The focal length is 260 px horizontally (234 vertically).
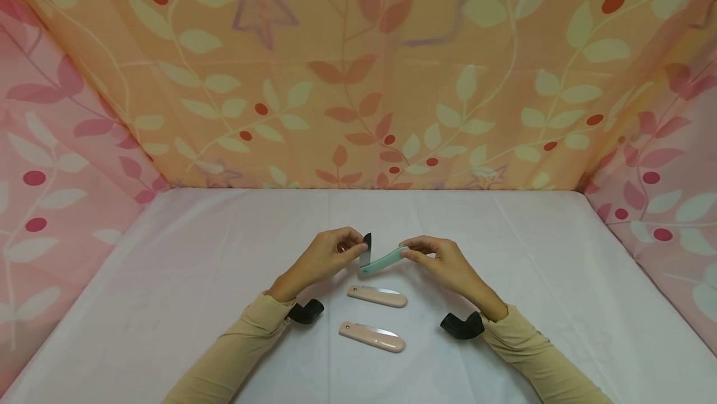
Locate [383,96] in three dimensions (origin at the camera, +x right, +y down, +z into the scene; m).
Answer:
(0.041, -0.201, 0.450)

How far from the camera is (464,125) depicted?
0.493 metres

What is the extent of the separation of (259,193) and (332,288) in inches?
12.72

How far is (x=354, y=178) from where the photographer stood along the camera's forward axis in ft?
2.006

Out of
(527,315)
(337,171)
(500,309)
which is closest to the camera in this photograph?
(500,309)

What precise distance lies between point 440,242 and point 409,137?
249mm

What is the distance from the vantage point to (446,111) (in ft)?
1.543

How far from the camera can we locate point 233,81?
1.457ft

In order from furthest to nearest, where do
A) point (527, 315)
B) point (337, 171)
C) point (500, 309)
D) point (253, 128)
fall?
point (337, 171) → point (253, 128) → point (527, 315) → point (500, 309)

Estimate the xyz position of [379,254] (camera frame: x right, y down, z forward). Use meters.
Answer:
(0.037, 0.110, 0.496)

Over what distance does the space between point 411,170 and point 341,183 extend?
0.168 metres

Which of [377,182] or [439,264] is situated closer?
[439,264]

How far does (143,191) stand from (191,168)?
115mm

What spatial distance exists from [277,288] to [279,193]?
324mm

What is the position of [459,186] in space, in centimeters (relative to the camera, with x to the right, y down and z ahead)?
(23.8, -4.1, 62.8)

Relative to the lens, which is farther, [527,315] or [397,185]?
[397,185]

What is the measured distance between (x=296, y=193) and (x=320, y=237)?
0.851 feet

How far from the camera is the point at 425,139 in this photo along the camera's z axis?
52.4cm

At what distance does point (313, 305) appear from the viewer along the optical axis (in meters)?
0.398

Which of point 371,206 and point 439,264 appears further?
point 371,206

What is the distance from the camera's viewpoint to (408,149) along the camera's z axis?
54.6cm

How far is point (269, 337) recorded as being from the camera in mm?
335

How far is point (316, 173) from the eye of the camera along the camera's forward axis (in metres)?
0.603
